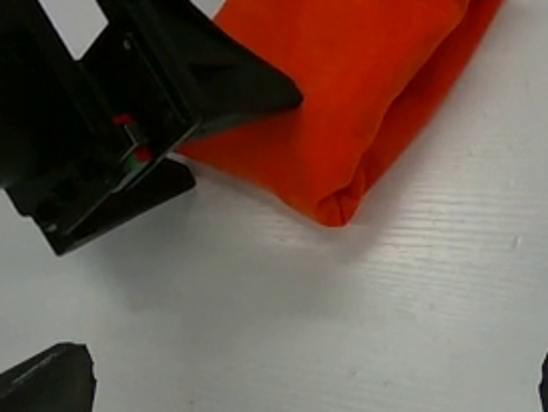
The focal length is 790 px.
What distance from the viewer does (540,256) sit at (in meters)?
0.346

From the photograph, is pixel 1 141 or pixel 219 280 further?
pixel 219 280

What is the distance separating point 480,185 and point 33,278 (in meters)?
0.240

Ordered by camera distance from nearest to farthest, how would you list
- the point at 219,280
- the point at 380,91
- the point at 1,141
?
the point at 1,141
the point at 380,91
the point at 219,280

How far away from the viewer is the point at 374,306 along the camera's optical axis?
0.363 meters

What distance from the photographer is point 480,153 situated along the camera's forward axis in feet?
1.221

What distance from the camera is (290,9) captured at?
386 mm

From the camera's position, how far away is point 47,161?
0.307 metres

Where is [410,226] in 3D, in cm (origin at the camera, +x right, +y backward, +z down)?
(6.5, -37.1, 1.0)

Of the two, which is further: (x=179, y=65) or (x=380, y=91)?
(x=380, y=91)

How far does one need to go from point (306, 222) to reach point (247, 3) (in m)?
0.110

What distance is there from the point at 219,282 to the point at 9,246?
0.130 metres

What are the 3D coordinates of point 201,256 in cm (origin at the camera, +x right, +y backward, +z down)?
(-3.6, -40.1, 2.6)

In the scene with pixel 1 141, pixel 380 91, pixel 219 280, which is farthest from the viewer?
pixel 219 280

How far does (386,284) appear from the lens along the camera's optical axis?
0.365 metres

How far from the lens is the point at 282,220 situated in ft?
1.292

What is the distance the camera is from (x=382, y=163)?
14.85 inches

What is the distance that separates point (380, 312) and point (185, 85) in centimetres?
14.3

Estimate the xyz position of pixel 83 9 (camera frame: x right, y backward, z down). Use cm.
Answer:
(-11.3, -48.4, -11.7)

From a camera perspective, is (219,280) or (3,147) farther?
(219,280)

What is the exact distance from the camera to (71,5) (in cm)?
48.9

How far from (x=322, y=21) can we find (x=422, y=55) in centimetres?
4.9

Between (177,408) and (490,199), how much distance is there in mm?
178
